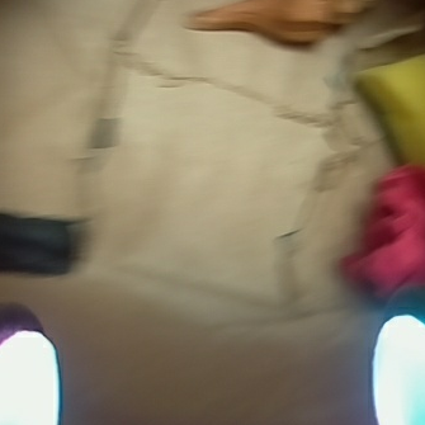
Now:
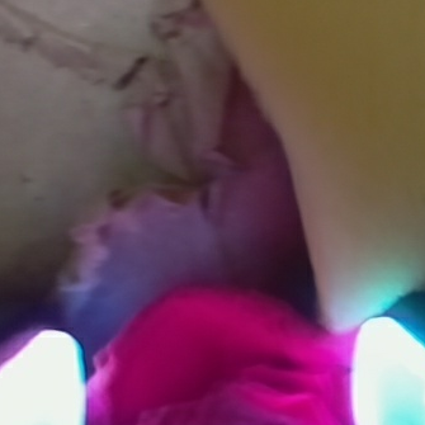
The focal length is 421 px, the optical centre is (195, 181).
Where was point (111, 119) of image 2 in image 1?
[322, 137]
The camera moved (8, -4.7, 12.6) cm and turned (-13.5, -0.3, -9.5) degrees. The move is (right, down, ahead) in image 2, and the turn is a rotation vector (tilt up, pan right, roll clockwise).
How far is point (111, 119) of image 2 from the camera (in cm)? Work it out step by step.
Match in image 1: (322, 137)
Lens distortion: small
With the camera's turn undone = (322, 137) rotated by (13.5, 0.3, 9.5) degrees = (345, 56)
Parallax in x = 345 − 111 = 234 px
Pixels from centre = 345 − 195 = 150 px
Depth = (focal length × move right − pixels from centre × move ahead) / parallax = (421 × 8 − 150 × 12.6) / 234 = (3368 − 1890) / 234 = 1478 / 234 = 6.3 cm
